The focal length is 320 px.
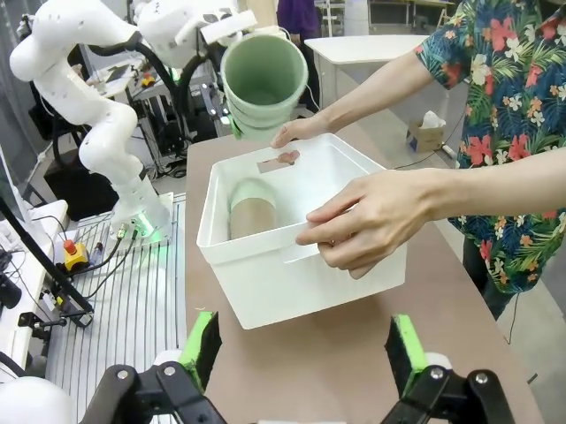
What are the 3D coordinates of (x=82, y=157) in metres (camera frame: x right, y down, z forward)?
(-0.530, -0.170, 0.706)

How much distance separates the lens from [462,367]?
1.519 ft

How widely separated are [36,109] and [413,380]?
335.8cm

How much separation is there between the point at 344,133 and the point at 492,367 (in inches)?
32.61

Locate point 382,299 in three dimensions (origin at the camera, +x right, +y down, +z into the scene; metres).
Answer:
(0.195, 0.154, 0.589)

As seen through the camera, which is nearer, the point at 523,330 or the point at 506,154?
the point at 506,154

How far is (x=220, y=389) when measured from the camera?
49.8 centimetres

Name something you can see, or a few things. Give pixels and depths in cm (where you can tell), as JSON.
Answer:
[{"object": "tan-brown cup", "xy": [252, 216]}, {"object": "basket", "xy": [292, 283], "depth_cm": 43.0}]

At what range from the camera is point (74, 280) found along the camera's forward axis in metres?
0.883

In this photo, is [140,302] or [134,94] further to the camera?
[134,94]

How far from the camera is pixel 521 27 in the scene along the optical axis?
340 millimetres

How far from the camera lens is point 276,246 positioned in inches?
15.48

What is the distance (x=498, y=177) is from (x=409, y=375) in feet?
0.947

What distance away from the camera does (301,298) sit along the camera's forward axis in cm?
44.6

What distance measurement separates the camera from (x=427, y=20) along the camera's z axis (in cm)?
546.7

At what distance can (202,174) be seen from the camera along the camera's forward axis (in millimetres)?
948

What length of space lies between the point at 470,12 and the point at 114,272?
3.774 ft
